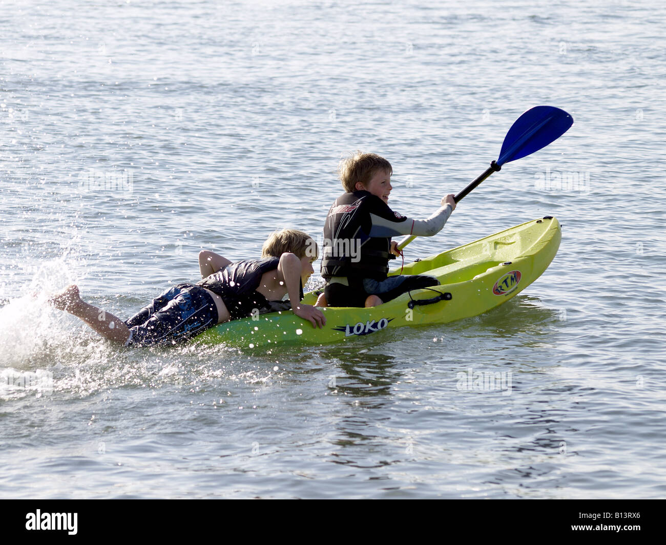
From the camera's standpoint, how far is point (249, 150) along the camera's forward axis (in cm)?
2534

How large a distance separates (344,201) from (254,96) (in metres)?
20.5

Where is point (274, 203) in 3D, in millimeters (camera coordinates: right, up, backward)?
(-700, 822, -20375)

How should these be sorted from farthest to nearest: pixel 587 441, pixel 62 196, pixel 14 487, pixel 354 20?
pixel 354 20 > pixel 62 196 > pixel 587 441 > pixel 14 487

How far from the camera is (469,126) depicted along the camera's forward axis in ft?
95.1

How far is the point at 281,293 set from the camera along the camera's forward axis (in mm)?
12047

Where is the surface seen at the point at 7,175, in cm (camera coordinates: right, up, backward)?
(-413, 123, -2170)

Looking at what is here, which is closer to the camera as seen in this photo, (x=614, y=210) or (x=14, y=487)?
(x=14, y=487)

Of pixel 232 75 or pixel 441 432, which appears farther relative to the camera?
pixel 232 75

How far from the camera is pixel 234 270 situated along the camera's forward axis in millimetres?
11734

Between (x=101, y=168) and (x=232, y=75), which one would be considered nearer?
(x=101, y=168)

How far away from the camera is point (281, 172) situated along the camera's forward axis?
76.0 feet

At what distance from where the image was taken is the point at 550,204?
2106 centimetres

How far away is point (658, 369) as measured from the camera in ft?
38.1

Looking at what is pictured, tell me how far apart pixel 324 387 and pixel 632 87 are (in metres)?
24.2

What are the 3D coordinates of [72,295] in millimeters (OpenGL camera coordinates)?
(-1634, -146, -10711)

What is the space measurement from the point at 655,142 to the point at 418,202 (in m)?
7.10

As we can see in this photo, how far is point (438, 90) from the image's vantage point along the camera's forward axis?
112 feet

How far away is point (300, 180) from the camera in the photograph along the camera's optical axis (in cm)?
2261

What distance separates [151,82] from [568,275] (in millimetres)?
19606

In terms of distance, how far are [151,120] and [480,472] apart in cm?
2057

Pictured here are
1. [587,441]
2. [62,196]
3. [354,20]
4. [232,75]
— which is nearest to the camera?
[587,441]

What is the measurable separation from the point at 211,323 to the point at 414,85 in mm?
23932
